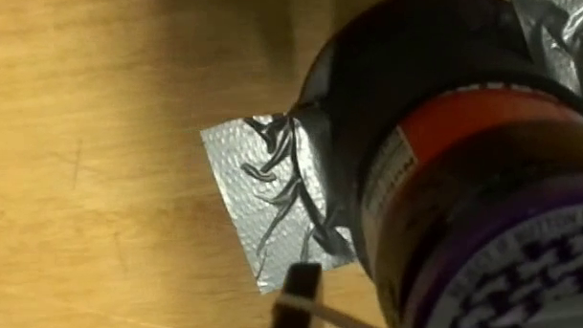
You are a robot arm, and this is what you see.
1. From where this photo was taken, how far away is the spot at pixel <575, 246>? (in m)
Looks like 0.131 m.
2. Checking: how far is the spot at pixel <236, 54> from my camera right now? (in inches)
That's 9.7 in.
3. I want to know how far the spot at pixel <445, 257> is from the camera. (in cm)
It's 13.6 cm away.
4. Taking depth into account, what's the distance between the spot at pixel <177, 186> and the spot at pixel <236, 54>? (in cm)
The distance is about 5.4 cm.
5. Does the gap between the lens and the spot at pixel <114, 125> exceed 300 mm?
no
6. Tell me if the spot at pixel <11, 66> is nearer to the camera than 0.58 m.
yes
